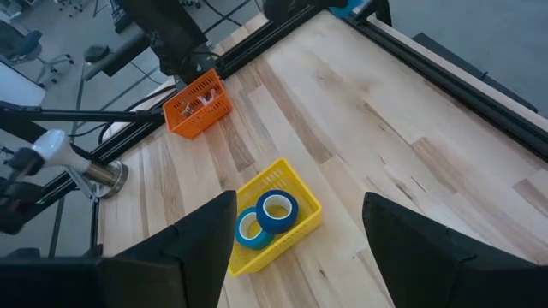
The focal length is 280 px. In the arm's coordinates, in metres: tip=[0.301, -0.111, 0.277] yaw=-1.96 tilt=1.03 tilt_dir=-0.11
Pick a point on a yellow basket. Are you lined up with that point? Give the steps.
Yellow basket: at (278, 178)
Going straight down, the gripper lands at: (386, 299)
Gap right in the image ≈ -0.123 m
Gap up in the image ≈ 0.176 m
Image right, in the arm's axes = (cos(yaw), sin(yaw)) = (cos(-1.96), sin(-1.96)) = (-0.379, -0.925)
Image up, in the arm's axes = (-sin(yaw), cos(yaw)) = (0.925, -0.379)
Move = gap right × image right + gap up × image up = -0.123 × (-0.379, -0.925) + 0.176 × (0.925, -0.379) = (0.209, 0.047) m
Target = tip + move = (0.301, -0.111) + (0.209, 0.047) = (0.510, -0.064) m
Length of the move = √(0.209² + 0.047²) = 0.214 m
Lined up (within 0.02 m)? 0.214 ≥ 0.02, so no
